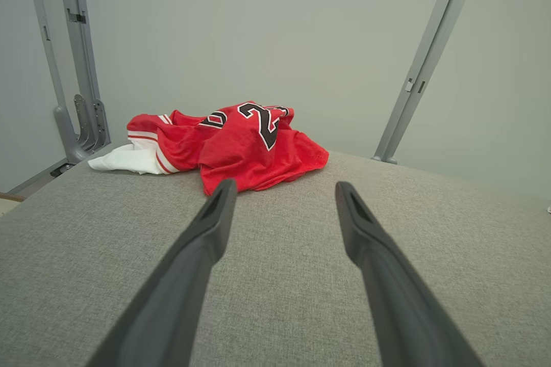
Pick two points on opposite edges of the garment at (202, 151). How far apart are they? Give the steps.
Physical size: about 29.2 cm
Endpoints: (89, 165), (310, 139)
Size in pixels = sqrt((310 - 89)^2 + (165 - 139)^2) = 223 px
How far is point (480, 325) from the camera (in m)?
0.210
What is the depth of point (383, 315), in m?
0.065
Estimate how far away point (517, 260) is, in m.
0.285
